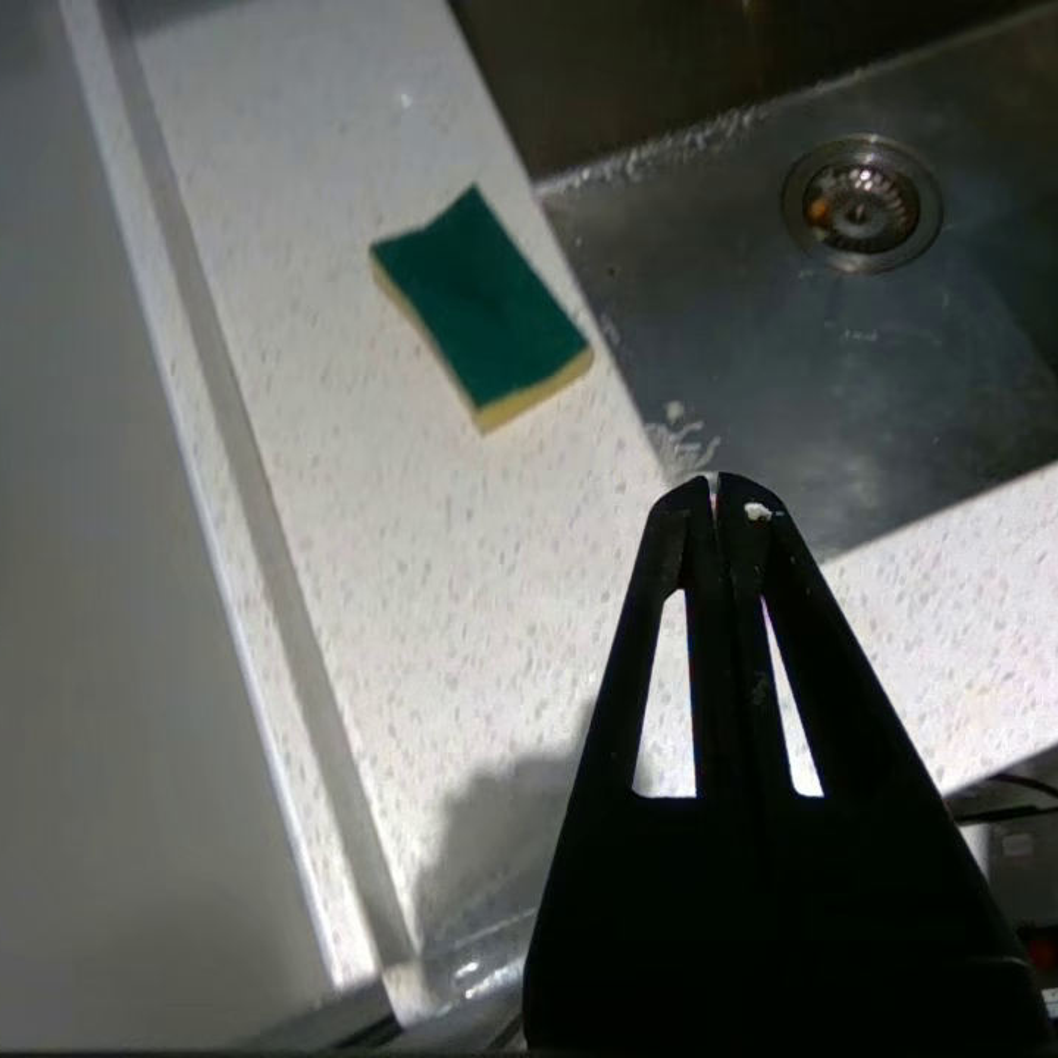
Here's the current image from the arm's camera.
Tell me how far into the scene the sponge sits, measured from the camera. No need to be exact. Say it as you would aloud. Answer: Forty-two centimetres
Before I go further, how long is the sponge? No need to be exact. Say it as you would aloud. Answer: Nine centimetres
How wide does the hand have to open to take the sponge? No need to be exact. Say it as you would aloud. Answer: Five centimetres
